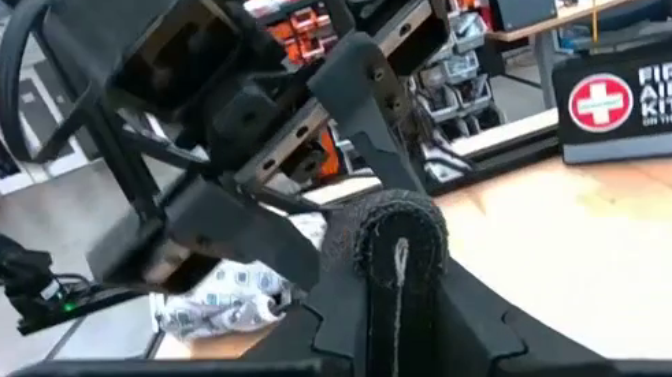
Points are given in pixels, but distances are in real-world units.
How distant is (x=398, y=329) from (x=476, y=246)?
0.36 m

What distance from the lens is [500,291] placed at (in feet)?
1.20

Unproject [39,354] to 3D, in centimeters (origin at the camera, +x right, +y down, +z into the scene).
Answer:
(-135.8, 76.0, 202.4)

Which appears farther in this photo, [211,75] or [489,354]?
[211,75]

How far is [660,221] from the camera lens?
378 millimetres

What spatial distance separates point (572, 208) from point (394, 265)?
414 mm

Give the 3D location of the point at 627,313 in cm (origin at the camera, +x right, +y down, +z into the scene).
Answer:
(20.8, 9.0, 30.9)

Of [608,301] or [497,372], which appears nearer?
[497,372]

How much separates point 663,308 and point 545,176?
219 mm

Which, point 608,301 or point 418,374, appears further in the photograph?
point 608,301

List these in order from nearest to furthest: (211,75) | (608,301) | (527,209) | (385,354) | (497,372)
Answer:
(497,372) < (385,354) < (211,75) < (608,301) < (527,209)

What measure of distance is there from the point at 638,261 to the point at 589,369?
38.2 cm

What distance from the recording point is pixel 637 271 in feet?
1.11

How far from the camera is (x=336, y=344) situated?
0.199 feet

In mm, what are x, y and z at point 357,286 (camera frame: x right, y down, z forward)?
(4, 18, 83)

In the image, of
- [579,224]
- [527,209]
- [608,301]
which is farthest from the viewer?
[527,209]

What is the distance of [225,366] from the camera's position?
0.04m

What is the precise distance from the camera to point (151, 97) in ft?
0.55

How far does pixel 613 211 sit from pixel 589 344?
0.17m

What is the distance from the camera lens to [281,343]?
0.201ft

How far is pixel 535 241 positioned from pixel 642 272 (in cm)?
8.9

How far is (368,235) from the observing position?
0.09 m

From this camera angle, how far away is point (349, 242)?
9.2cm
